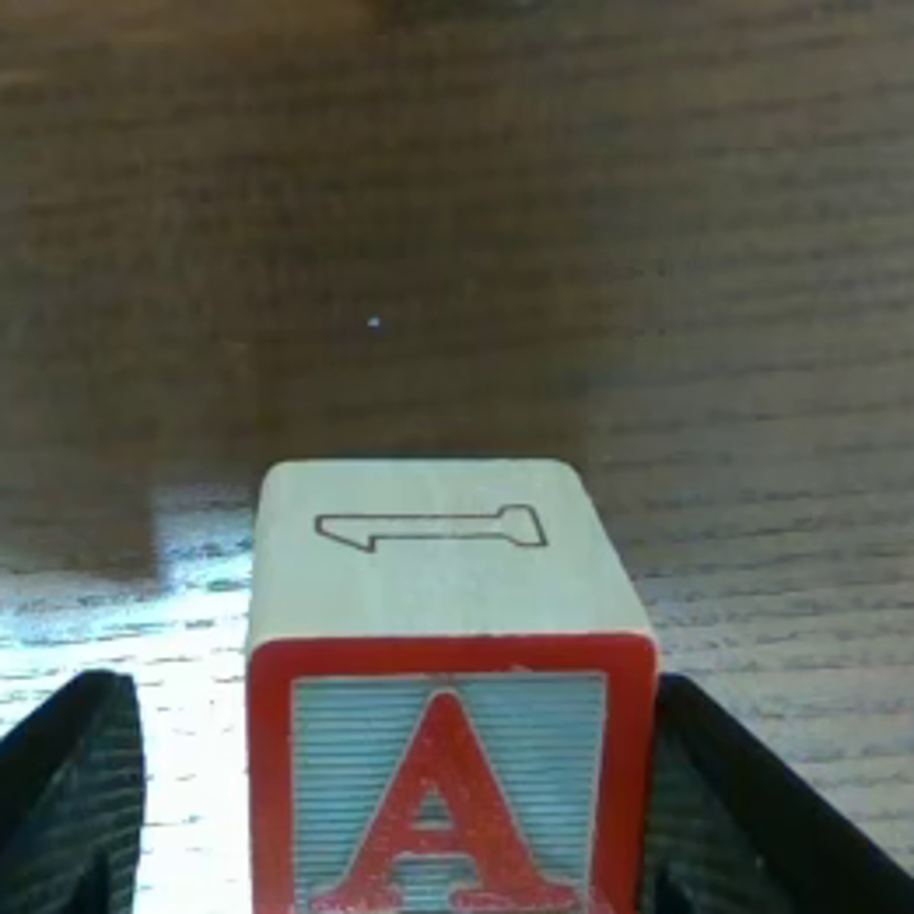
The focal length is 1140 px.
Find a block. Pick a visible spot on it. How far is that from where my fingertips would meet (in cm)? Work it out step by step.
Where the fingertips would meet: pixel (361, 733), depth: about 9.5 cm
Block: pixel (453, 656), depth: about 8.0 cm
Ahead = object depth - fingertip depth = 8.0 - 9.5 = -1.5 cm
Right of the fingertips: about 0.7 cm
Down from the fingertips: about -1.1 cm
Straight-line distance = sqrt(ahead^2 + right^2 + down^2) = sqrt((-1.5)^2 + 0.7^2 + (-1.1)^2) = 2.0 cm
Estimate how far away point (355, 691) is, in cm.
8.0
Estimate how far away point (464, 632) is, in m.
0.079
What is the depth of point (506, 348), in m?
0.106
